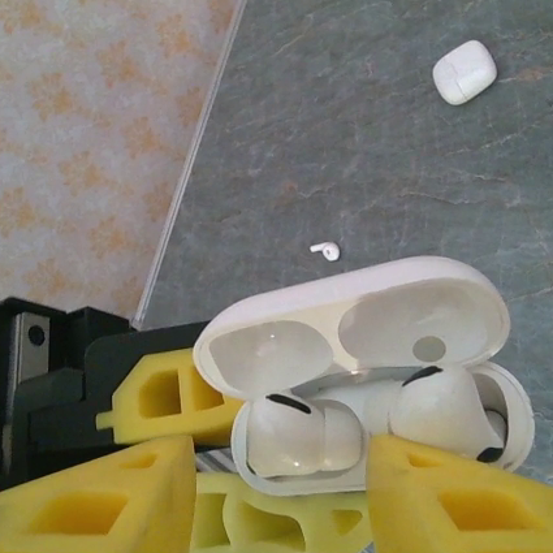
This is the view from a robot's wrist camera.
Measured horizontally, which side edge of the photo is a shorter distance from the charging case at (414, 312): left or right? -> right
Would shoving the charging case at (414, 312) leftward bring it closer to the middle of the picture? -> yes
